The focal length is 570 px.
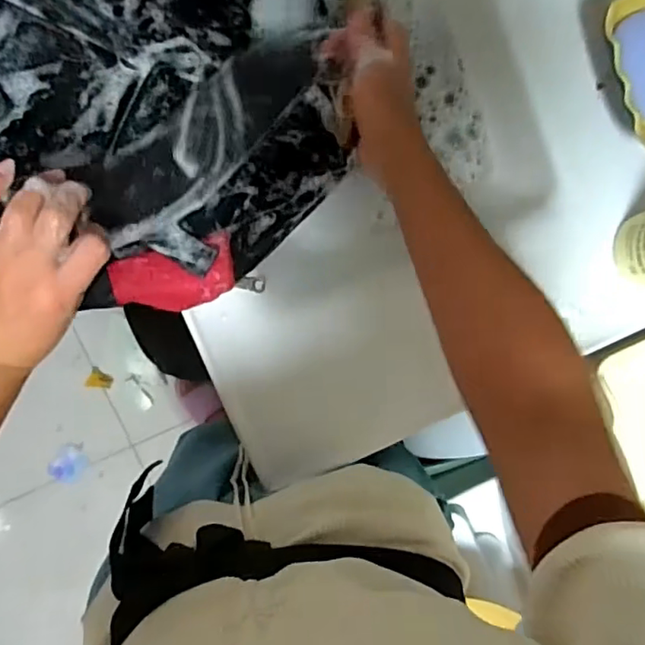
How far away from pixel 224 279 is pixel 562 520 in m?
0.298

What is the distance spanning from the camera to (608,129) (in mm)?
514

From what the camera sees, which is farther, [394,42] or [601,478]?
[394,42]

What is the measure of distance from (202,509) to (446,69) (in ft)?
1.541

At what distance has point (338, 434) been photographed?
512mm

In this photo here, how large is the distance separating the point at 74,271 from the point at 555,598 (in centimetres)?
31.7

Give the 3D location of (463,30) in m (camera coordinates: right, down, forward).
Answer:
(0.136, -0.278, 0.558)

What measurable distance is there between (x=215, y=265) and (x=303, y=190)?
117 mm

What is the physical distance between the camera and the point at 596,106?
51.6 centimetres

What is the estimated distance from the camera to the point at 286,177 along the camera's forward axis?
0.513 metres

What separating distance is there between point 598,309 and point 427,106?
0.259 m

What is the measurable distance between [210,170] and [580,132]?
33.1 cm

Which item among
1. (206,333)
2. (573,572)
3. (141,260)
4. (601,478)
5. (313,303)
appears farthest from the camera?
(313,303)

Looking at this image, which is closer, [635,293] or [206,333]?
[206,333]

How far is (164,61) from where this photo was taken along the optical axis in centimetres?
46.2

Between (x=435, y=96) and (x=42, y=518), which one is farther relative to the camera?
(x=42, y=518)

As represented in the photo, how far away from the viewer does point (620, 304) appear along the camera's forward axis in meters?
0.532

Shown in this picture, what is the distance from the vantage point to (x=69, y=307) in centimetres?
36.4

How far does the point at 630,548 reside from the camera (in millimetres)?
243

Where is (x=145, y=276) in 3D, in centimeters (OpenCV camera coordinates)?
(-13.4, -3.4, 43.6)

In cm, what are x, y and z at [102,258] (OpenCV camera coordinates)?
(-13.6, -3.9, 35.7)

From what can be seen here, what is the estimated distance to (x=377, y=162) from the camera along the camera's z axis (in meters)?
0.437

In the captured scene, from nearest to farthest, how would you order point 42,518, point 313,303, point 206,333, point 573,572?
point 573,572 < point 206,333 < point 313,303 < point 42,518
